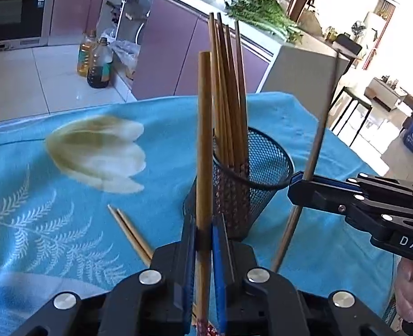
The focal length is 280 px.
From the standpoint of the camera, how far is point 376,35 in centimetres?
454.7

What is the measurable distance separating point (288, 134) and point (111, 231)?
37.7 centimetres

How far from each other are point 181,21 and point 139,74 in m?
0.488

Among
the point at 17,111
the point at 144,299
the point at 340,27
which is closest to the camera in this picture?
the point at 144,299

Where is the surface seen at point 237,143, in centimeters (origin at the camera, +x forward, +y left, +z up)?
(26.8, -3.0, 2.4)

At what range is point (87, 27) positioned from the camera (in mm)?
1999

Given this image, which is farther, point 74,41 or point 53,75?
point 74,41

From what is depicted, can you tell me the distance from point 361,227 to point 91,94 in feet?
5.860

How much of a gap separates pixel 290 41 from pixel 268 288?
0.930 metres

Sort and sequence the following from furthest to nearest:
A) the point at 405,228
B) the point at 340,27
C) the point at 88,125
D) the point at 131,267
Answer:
the point at 340,27
the point at 88,125
the point at 131,267
the point at 405,228

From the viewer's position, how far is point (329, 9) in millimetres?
4115

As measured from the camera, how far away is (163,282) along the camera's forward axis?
0.079 metres

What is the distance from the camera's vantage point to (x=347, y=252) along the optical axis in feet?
1.079

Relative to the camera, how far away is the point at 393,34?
4233 millimetres

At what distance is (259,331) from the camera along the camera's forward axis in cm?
6.9

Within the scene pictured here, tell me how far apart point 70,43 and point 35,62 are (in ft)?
1.518

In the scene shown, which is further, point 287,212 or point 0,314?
point 287,212

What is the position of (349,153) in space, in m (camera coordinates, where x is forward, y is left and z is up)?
(0.541, -0.308, 0.029)

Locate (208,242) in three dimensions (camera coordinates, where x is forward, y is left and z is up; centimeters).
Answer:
(11.5, -0.1, -3.2)

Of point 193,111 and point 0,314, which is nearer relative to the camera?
point 0,314

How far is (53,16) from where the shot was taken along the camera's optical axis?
5.748ft

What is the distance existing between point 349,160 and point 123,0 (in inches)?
64.96

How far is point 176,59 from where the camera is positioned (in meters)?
1.178
